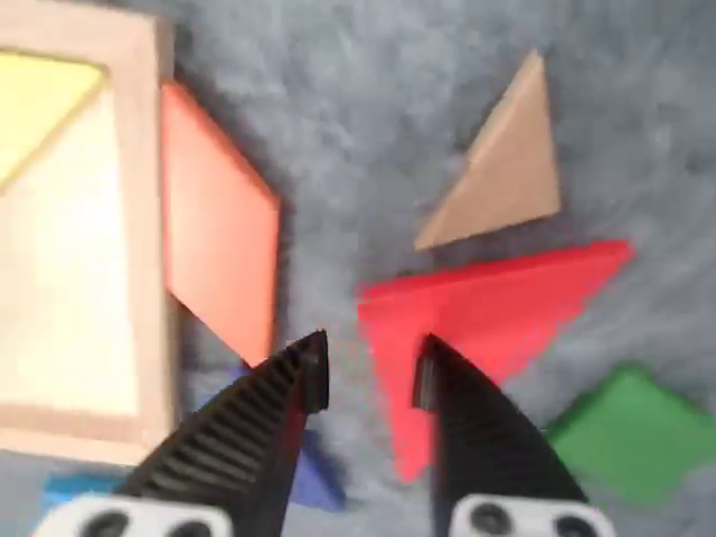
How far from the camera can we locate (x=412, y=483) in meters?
0.17

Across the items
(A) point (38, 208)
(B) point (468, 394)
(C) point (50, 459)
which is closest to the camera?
(B) point (468, 394)

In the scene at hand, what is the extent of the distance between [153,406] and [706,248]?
0.16 m

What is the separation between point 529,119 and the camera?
4.40 inches

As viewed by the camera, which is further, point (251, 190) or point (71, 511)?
point (251, 190)

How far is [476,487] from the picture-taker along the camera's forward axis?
0.08 m

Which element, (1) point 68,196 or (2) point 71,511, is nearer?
(2) point 71,511

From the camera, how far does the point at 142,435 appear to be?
153mm

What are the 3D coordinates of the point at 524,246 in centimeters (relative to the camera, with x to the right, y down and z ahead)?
(4.5, -0.4, 13.2)

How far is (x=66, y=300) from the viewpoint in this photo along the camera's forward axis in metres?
0.14

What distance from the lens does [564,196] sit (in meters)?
0.13

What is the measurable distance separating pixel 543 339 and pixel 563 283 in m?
0.02

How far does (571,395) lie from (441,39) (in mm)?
108

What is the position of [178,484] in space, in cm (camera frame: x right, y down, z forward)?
(-2.7, 3.5, 7.9)

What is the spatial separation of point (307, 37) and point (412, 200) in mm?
45

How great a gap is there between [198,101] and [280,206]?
0.03m

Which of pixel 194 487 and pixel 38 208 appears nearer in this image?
pixel 194 487

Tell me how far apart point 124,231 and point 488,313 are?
0.09 metres

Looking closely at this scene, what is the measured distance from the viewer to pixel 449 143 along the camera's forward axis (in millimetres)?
121

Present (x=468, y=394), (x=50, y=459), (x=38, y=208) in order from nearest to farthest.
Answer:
(x=468, y=394) < (x=38, y=208) < (x=50, y=459)

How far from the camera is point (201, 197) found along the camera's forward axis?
0.397ft

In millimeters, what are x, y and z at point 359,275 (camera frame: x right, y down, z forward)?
(2, 4, 138)

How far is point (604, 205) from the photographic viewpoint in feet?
0.41
